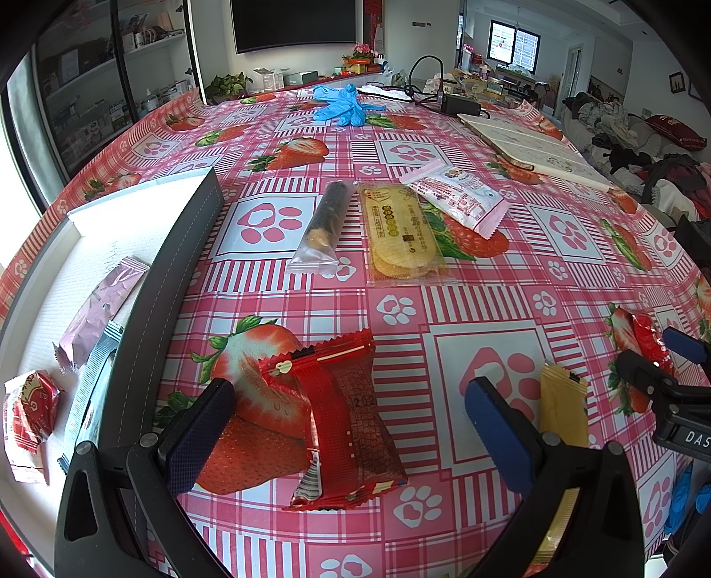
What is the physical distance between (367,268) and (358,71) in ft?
11.007

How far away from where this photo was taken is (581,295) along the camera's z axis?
0.141 m

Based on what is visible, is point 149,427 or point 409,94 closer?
point 149,427

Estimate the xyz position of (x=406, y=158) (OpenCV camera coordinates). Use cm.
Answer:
(5.7, -14.4, 23.9)

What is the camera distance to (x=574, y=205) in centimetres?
21.4

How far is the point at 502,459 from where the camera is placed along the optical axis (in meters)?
0.069

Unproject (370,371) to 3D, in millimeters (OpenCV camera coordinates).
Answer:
(8, 26, 103)

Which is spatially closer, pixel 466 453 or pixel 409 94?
pixel 466 453

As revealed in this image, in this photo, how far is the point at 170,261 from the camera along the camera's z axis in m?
0.126

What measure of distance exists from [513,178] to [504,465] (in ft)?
0.909

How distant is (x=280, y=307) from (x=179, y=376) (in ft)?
0.211

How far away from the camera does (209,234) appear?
0.174 metres

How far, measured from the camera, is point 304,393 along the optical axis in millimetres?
89

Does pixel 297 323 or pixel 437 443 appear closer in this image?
pixel 437 443

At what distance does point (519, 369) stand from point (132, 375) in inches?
7.19

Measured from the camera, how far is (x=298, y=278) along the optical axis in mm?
149

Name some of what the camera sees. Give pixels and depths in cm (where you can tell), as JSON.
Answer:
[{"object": "cracker pack", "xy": [400, 231], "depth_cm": 15.0}, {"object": "small red-white pack", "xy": [31, 414]}, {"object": "tablecloth", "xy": [489, 303], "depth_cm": 13.9}, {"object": "pale blue pack", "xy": [93, 387]}, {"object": "clear tube", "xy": [322, 227]}, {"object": "yellow sachet", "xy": [562, 411], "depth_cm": 8.9}]

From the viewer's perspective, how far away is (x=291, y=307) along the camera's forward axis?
0.138m
